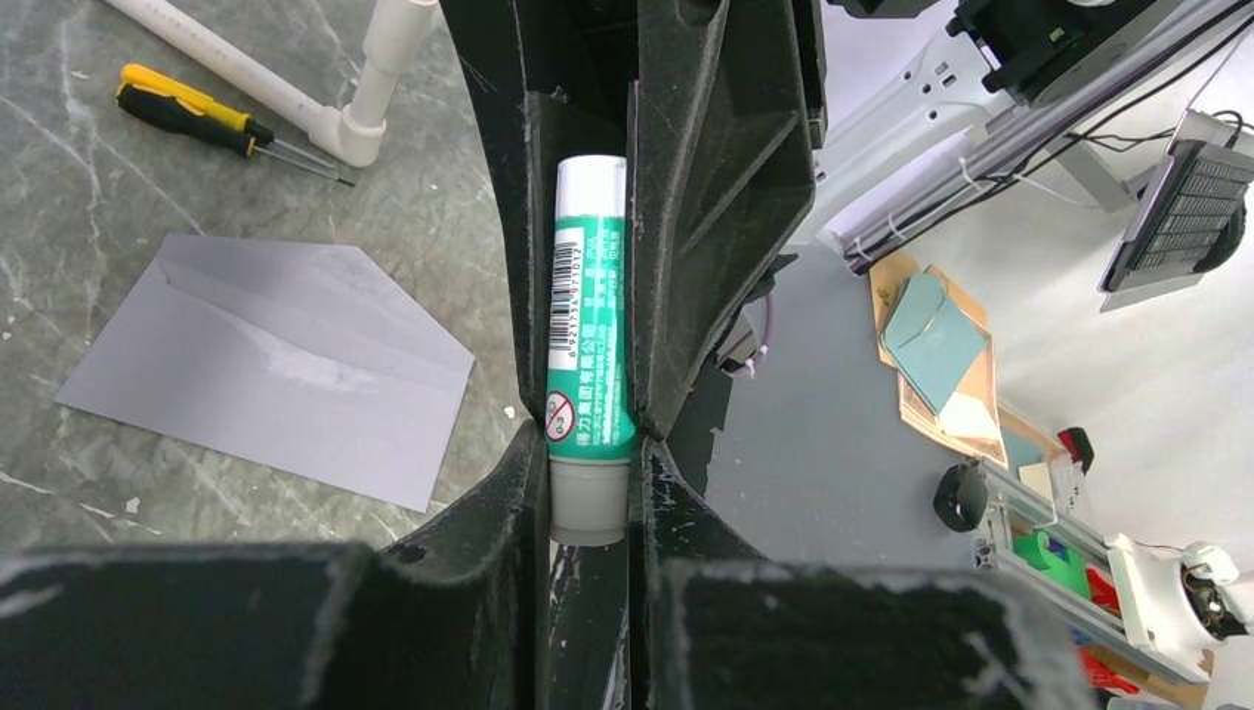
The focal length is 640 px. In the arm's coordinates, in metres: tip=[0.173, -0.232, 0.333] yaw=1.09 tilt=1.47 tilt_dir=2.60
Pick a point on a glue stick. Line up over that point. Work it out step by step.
Glue stick: at (589, 428)
Where the gripper would land: (599, 433)
Error right in the picture ≈ -0.014 m
Error up in the picture ≈ -0.011 m
Picture right, in the arm's axes = (cos(yaw), sin(yaw)) = (cos(1.09), sin(1.09)) = (0.462, 0.887)
Picture up, in the arm's axes = (-sin(yaw), cos(yaw)) = (-0.887, 0.462)
Move = error right * picture right + error up * picture up = -0.014 * (0.462, 0.887) + (-0.011) * (-0.887, 0.462) = (0.003, -0.018) m
Goal = tip + move = (0.173, -0.232) + (0.003, -0.018) = (0.176, -0.250) m
Distance to move = sqrt(0.003^2 + (-0.018)^2) = 0.018 m
Lined up before moving (within 0.02 m)? 0.018 < 0.02, so yes
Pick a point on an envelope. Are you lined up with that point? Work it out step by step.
Envelope: at (268, 354)
Where the gripper would land: (599, 433)
Error right in the picture ≈ -0.095 m
Error up in the picture ≈ 0.166 m
Picture right, in the arm's axes = (cos(yaw), sin(yaw)) = (cos(1.09), sin(1.09)) = (0.462, 0.887)
Picture up, in the arm's axes = (-sin(yaw), cos(yaw)) = (-0.887, 0.462)
Move = error right * picture right + error up * picture up = -0.095 * (0.462, 0.887) + 0.166 * (-0.887, 0.462) = (-0.191, -0.008) m
Goal = tip + move = (0.173, -0.232) + (-0.191, -0.008) = (-0.018, -0.240) m
Distance to move = sqrt((-0.191)^2 + (-0.008)^2) = 0.191 m
Lined up (within 0.02 m)? 0.191 >= 0.02, so no
